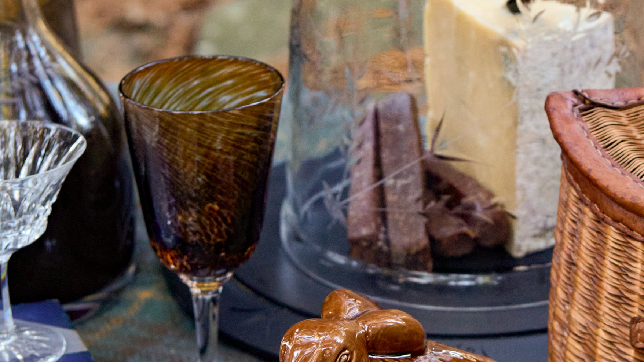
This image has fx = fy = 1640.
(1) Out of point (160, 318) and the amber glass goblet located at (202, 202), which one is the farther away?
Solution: Point (160, 318).
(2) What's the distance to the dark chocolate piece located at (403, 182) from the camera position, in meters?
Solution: 0.899 meters.
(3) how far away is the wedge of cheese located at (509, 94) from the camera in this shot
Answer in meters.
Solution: 0.880 meters.
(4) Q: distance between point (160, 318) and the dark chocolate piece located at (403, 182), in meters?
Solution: 0.163 meters.
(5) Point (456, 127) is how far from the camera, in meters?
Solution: 0.891 meters.
